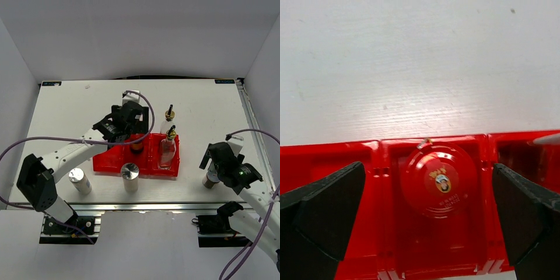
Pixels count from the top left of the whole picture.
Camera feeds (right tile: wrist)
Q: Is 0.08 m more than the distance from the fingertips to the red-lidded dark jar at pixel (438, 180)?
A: yes
